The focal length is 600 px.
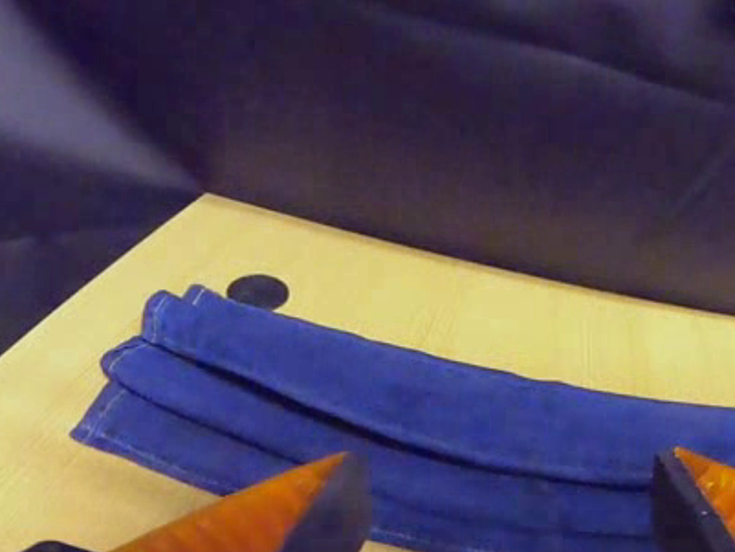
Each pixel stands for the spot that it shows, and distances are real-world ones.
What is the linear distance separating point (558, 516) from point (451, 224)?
12.68 inches

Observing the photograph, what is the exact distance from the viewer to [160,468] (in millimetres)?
363

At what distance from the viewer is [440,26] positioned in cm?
37.4

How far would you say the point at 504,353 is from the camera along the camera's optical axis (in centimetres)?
49.5

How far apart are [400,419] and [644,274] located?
289 mm

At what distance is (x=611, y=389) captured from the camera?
455 mm

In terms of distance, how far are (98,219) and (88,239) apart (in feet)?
0.104

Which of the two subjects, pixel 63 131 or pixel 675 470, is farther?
pixel 63 131

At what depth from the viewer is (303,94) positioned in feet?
1.555

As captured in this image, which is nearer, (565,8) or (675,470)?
(675,470)

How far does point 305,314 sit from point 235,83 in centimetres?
23.8

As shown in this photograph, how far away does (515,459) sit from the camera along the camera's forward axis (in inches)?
15.17

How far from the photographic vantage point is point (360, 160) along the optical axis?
0.524 meters

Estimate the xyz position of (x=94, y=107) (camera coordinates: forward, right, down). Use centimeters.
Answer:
(56.3, -30.5, -18.7)

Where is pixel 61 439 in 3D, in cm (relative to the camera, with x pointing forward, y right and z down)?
(36.5, -22.4, 13.6)

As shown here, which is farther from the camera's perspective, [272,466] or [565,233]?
[565,233]

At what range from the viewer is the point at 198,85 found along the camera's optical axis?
505mm

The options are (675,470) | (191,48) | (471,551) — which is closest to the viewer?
(675,470)

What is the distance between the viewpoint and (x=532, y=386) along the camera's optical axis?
1.477 ft

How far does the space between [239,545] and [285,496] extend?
2.7cm

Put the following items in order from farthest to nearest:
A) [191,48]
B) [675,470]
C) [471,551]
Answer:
[191,48]
[471,551]
[675,470]

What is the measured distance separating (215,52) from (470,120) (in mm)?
232

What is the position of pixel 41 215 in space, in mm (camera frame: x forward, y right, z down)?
(619, -394, -63)
